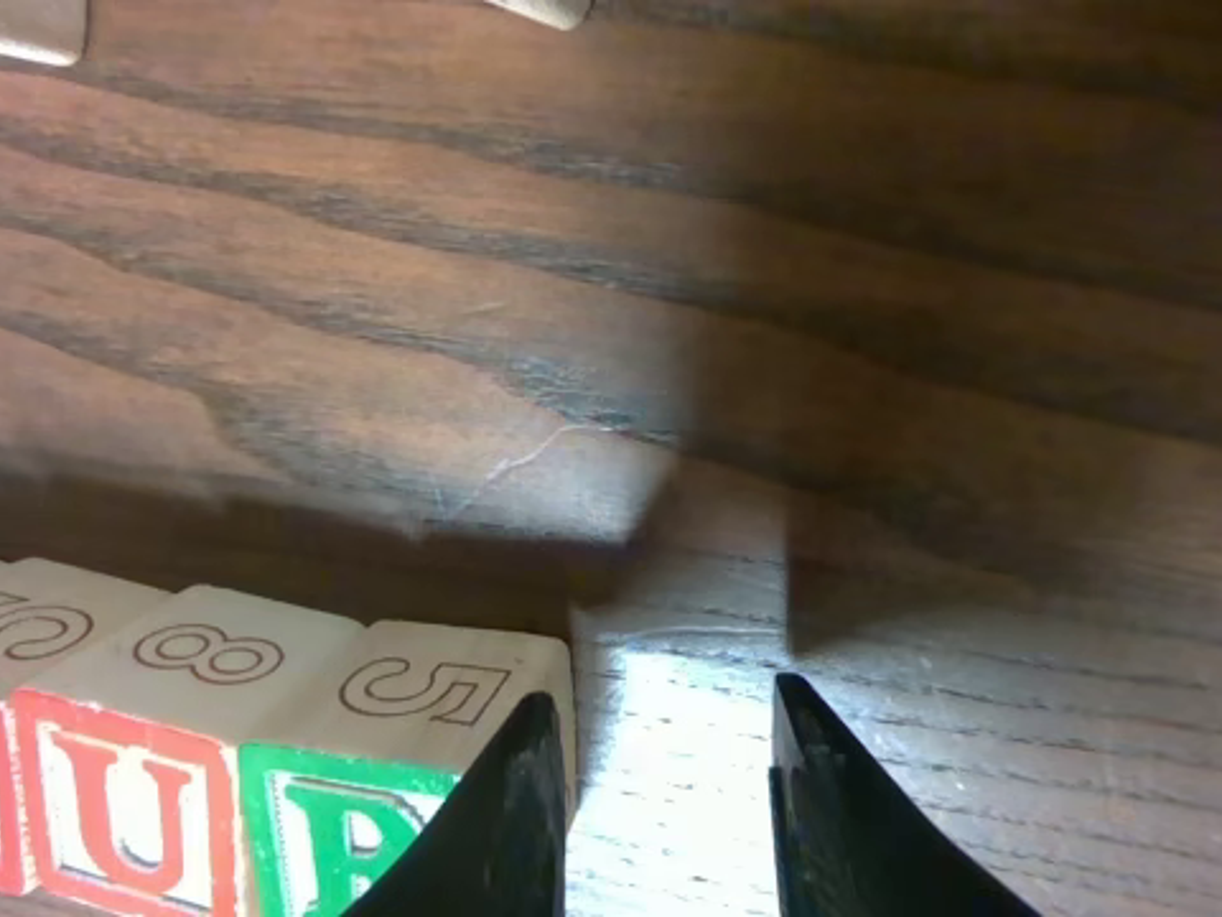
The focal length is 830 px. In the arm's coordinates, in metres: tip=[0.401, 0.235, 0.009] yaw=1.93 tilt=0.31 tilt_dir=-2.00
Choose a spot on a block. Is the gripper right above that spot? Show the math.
Block: at (355, 762)
Where the gripper would land: (665, 690)
Gap right in the picture ~ -0.029 m
Gap up in the picture ~ 0.002 m
Picture right, in the arm's axes = (cos(yaw), sin(yaw)) = (cos(1.93), sin(1.93)) = (-0.352, 0.936)
Picture up, in the arm's axes = (-sin(yaw), cos(yaw)) = (-0.936, -0.352)
Move = gap right * picture right + gap up * picture up = -0.029 * (-0.352, 0.936) + 0.002 * (-0.936, -0.352) = (0.008, -0.028) m
Target = tip + move = (0.401, 0.235) + (0.008, -0.028) = (0.409, 0.207) m
Distance to move = sqrt(0.008**2 + (-0.028)**2) = 0.029 m
Lined up (within 0.02 m)? 0.029 >= 0.02, so no
